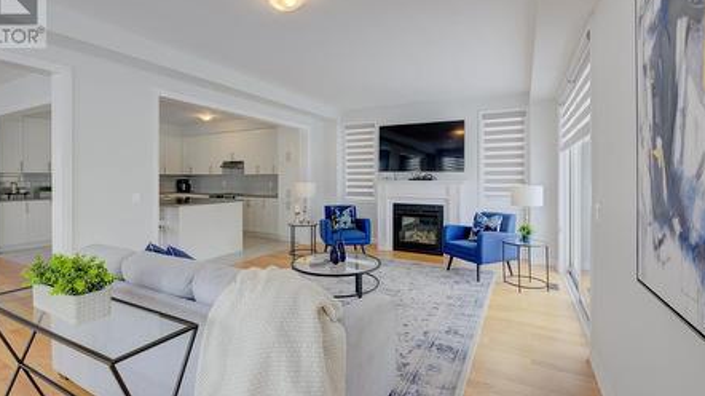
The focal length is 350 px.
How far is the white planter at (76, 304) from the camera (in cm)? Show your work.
Endpoints: (32, 304), (110, 305)
Actual size ≈ 31.3 cm
Size in pixels = √((110 − 32)² + (305 − 304)²) = 78 px
Depth = focal length × actual size ÷ size in pixels = 350 × 31.3 ÷ 78 = 140.4 cm
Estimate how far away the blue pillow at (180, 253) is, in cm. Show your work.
Endpoints: (166, 248), (194, 258)
Actual size ≈ 20.7 cm
Size in pixels = √((194 − 166)² + (258 − 248)²) = 30 px
Depth = focal length × actual size ÷ size in pixels = 350 × 20.7 ÷ 30 = 241.5 cm
